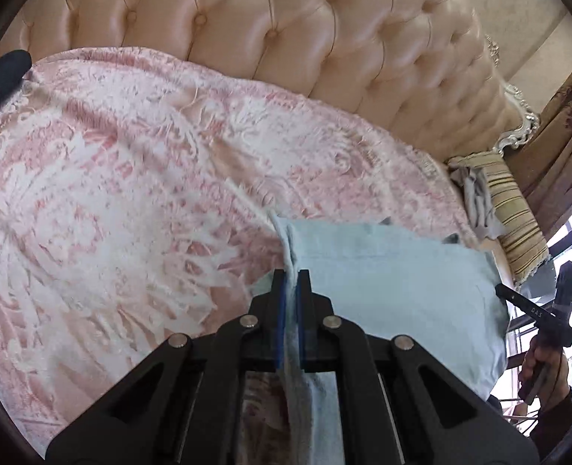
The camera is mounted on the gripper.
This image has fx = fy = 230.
Q: Looking at this photo, what's the depth of the surface at (417, 280)?
A: about 173 millimetres
Q: distance from the surface at (123, 289) to the surface at (417, 280)?
A: about 211 millimetres
Q: Which is the far one, the surface at (295, 37) or the surface at (448, 106)?
A: the surface at (448, 106)
Q: I want to know how far the surface at (205, 292) is from the camera.
A: about 124 millimetres
Q: Between the surface at (404, 52) and the surface at (123, 289), which is at greater depth?
A: the surface at (404, 52)
